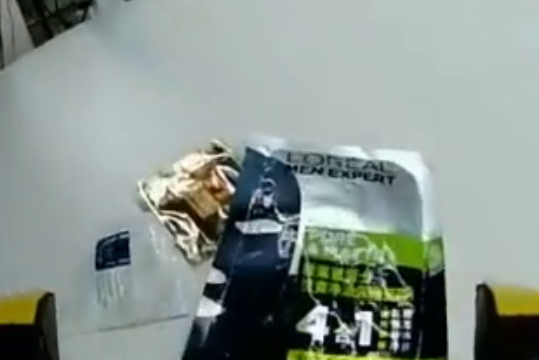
the gold packet est. width	4.7 centimetres
